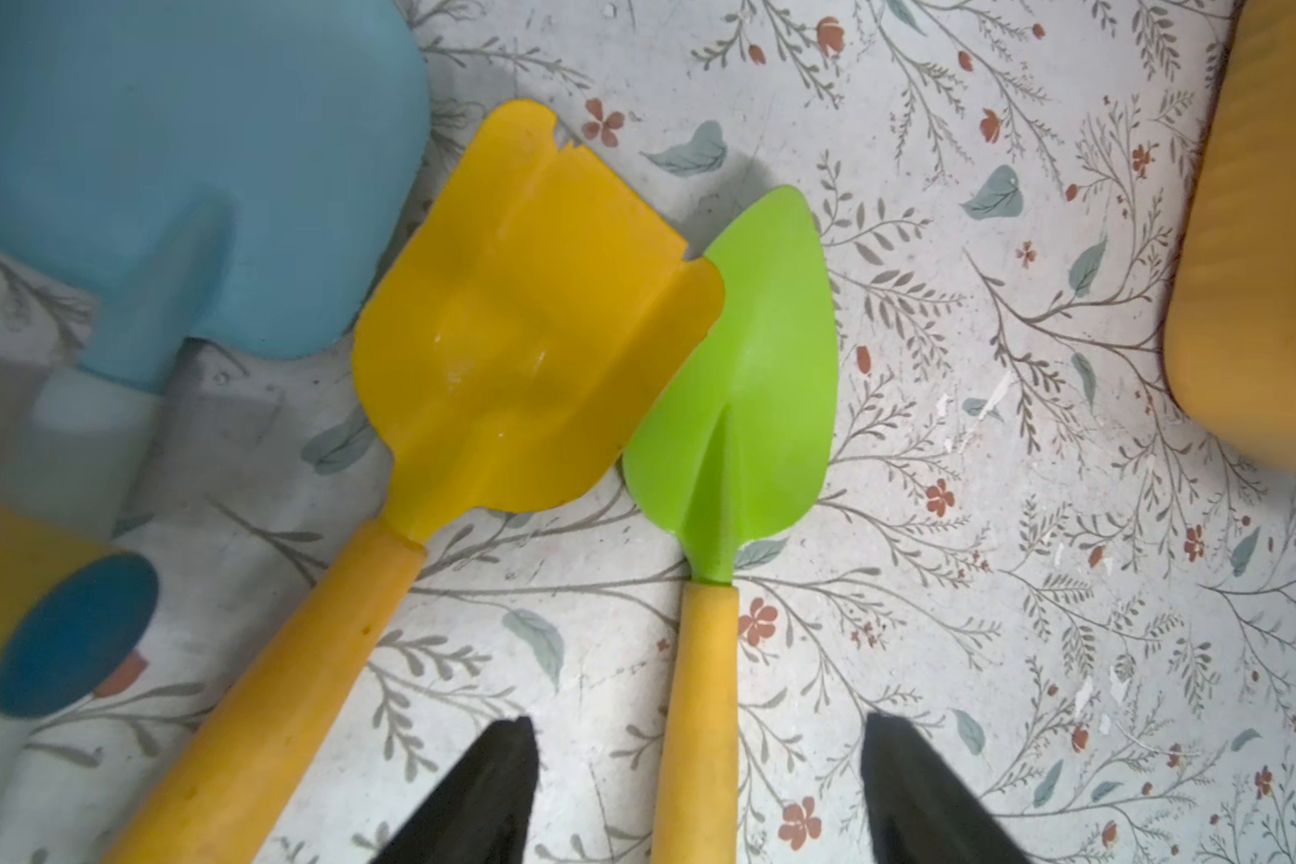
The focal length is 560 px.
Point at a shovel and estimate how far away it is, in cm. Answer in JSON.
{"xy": [728, 455], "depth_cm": 17.2}
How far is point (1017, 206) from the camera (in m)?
0.22
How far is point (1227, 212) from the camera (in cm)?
24.2
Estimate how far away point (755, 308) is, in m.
0.16
